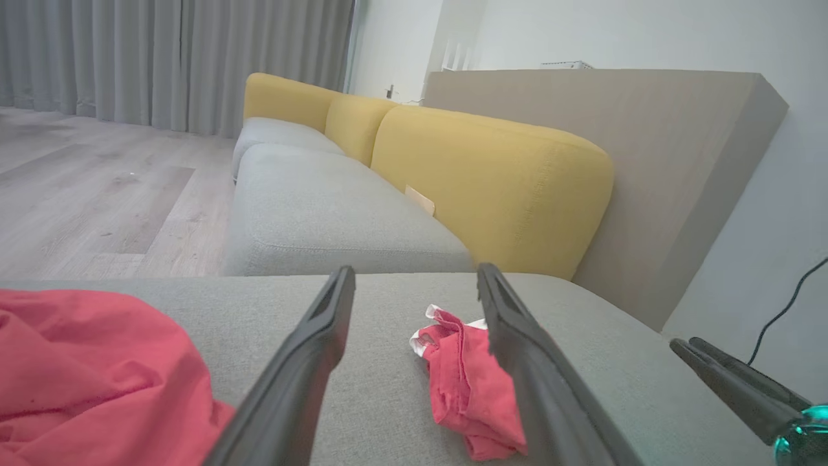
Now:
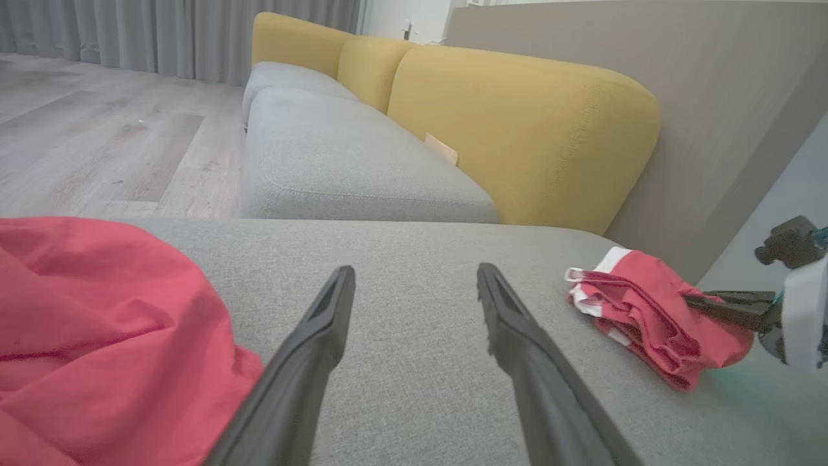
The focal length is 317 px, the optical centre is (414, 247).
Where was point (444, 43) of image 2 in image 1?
[422, 102]
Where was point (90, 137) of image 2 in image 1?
[81, 190]
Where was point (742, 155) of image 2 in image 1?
[687, 203]
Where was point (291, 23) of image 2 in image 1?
[282, 83]
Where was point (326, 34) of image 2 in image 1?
[315, 92]
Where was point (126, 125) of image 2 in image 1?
[117, 177]
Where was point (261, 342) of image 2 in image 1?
[236, 395]
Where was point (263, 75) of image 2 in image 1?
[254, 131]
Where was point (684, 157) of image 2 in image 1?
[637, 205]
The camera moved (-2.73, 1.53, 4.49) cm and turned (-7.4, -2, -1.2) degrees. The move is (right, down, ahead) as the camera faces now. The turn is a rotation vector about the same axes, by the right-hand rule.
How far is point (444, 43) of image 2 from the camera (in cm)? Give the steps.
In image 1: (422, 102)
Lens distortion: small
With the camera's turn undone = (422, 102) rotated by (7.4, 2, 1.2) degrees = (438, 49)
Shift in x = 438 - 444 = -6 px, too small to triangulate
Depth by eye ≈ 169.2 cm
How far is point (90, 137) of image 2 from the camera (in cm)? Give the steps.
In image 1: (81, 190)
Lens distortion: too large to triangulate
Depth by eye ≈ 128.4 cm
